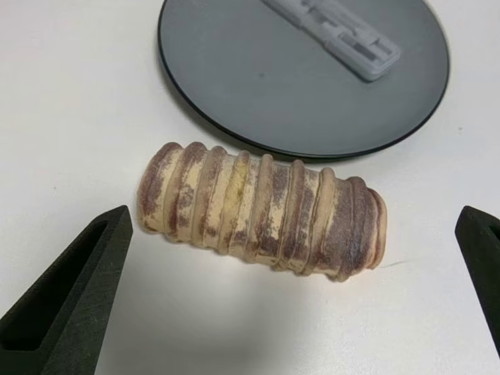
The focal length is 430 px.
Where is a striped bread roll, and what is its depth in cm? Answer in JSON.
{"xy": [261, 209], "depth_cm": 24.9}
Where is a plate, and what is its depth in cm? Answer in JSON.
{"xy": [258, 83], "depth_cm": 32.8}
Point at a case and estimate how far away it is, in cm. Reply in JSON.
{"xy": [332, 34], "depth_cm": 34.0}
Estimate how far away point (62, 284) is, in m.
0.096
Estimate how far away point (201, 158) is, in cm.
25.8
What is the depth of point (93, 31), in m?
0.346
